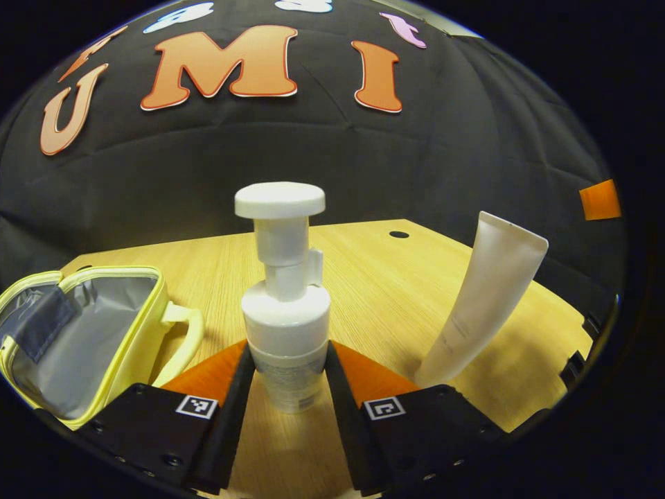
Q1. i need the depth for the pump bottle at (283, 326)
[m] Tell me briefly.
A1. From the viewpoint of this photo, the pump bottle at (283, 326) is 0.090 m away.

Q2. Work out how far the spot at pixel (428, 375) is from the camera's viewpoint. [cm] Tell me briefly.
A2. Along the camera's viewing axis, the spot at pixel (428, 375) is 16.3 cm out.

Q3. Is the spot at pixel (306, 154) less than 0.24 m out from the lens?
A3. no

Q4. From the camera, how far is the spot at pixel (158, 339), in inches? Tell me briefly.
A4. In camera coordinates, the spot at pixel (158, 339) has a depth of 6.9 in.

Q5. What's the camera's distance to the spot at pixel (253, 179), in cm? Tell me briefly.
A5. In camera coordinates, the spot at pixel (253, 179) has a depth of 50.0 cm.

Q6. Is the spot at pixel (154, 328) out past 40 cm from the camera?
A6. no

